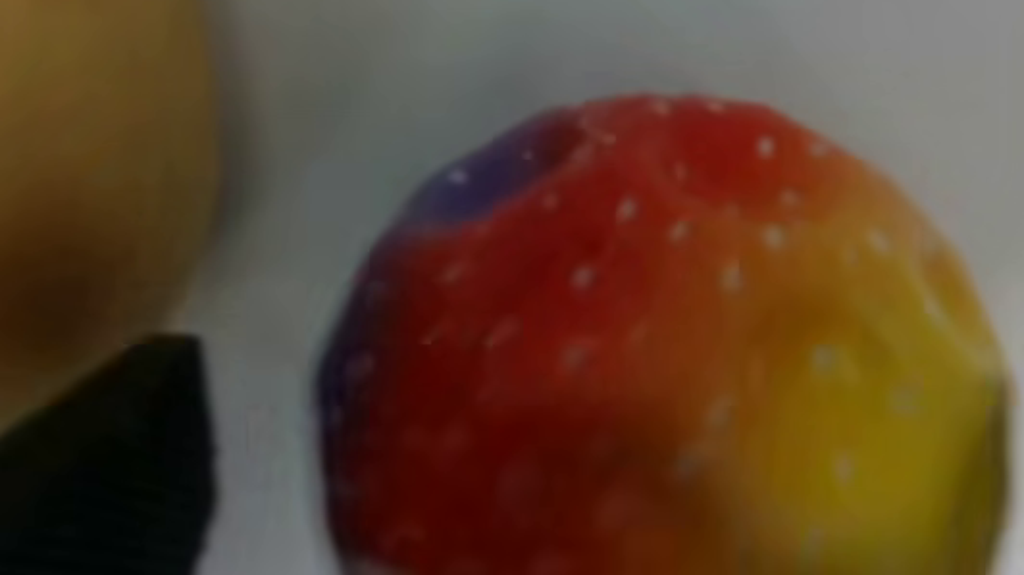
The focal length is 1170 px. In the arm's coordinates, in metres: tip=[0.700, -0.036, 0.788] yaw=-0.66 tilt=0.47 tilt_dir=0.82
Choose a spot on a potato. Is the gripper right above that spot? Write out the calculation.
Potato: pixel (87, 149)
Going straight down, the gripper lands at: (644, 421)
Offset right in the image ≈ -0.051 m
Offset up in the image ≈ 0.027 m
Image right, in the arm's axes = (cos(yaw), sin(yaw)) = (cos(-0.66), sin(-0.66)) = (0.790, -0.613)
Image up, in the arm's axes = (-sin(yaw), cos(yaw)) = (0.613, 0.790)
Move = offset right * image right + offset up * image up = -0.051 * (0.790, -0.613) + 0.027 * (0.613, 0.790) = (-0.024, 0.053) m
Goal = tip + move = (0.700, -0.036) + (-0.024, 0.053) = (0.676, 0.017) m
Distance to move = sqrt((-0.024)^2 + 0.053^2) = 0.058 m
Lined up (within 0.02 m)? 0.058 >= 0.02, so no
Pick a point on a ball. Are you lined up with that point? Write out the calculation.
Ball: pixel (674, 343)
Going straight down, the gripper lands at: (644, 421)
Offset right in the image ≈ -0.001 m
Offset up in the image ≈ 0.012 m
Image right, in the arm's axes = (cos(yaw), sin(yaw)) = (cos(-0.66), sin(-0.66)) = (0.790, -0.613)
Image up, in the arm's axes = (-sin(yaw), cos(yaw)) = (0.613, 0.790)
Move = offset right * image right + offset up * image up = -0.001 * (0.790, -0.613) + 0.012 * (0.613, 0.790) = (0.007, 0.010) m
Goal = tip + move = (0.700, -0.036) + (0.007, 0.010) = (0.707, -0.026) m
Distance to move = sqrt(0.007^2 + 0.010^2) = 0.012 m
Lined up (within 0.02 m)? 0.012 < 0.02, so yes
